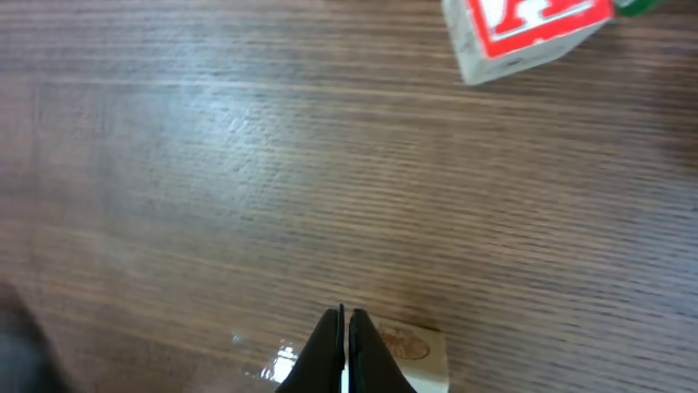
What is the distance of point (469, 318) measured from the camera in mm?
123

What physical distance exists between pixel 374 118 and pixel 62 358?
17.7cm

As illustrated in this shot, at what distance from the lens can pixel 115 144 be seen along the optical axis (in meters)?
0.144

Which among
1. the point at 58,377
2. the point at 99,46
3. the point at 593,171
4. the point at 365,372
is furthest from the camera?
the point at 58,377

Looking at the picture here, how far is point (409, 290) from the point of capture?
0.413ft

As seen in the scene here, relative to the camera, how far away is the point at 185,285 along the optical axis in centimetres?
14.4

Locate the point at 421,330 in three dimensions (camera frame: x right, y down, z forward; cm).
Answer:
(2.6, 4.7, 12.3)

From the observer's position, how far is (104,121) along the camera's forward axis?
14.4 centimetres

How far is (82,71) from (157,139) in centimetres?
4.4

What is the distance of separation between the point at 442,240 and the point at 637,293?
0.062 metres

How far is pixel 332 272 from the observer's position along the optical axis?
0.131m

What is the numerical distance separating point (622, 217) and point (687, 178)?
0.067ft

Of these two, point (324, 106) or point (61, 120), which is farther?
point (61, 120)

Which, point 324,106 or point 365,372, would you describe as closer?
point 365,372

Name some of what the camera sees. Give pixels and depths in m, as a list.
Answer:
- cube [528, 26]: 0.083 m

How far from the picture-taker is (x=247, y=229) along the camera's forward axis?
13.6 cm

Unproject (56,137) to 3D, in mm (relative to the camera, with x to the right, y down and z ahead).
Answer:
(-124, -25, 150)

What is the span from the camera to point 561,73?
0.359ft
